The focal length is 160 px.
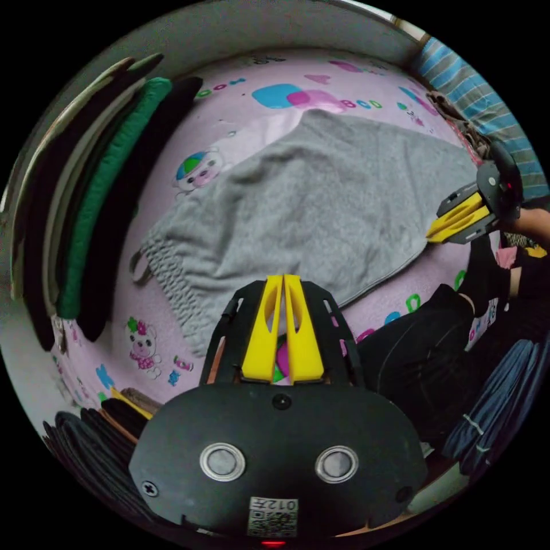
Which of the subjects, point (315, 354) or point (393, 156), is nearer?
point (315, 354)

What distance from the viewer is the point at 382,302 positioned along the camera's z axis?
0.836 feet

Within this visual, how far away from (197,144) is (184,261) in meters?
0.269

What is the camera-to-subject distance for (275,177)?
0.783 ft

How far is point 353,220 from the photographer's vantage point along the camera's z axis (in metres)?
0.249

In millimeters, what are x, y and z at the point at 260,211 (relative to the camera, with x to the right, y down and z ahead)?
(-25, -107, 236)

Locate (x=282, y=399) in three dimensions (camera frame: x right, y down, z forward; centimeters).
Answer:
(0.2, 4.3, 4.9)

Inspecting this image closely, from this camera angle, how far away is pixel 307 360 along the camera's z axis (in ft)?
0.220

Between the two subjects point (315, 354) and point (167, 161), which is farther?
point (167, 161)

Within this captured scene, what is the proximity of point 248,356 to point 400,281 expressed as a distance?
0.323 meters

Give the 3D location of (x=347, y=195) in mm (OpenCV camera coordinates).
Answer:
(126, -151, 248)

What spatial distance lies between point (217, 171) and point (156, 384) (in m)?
0.472

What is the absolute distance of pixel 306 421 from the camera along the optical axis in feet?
0.133

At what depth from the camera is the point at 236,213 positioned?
23.3cm

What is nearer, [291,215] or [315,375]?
[315,375]

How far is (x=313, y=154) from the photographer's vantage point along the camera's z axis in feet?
0.806

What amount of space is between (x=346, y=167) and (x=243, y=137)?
213 mm

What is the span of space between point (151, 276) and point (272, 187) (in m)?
0.276

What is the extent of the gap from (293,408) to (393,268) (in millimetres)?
297

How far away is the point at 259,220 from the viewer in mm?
234

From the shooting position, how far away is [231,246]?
0.235 m
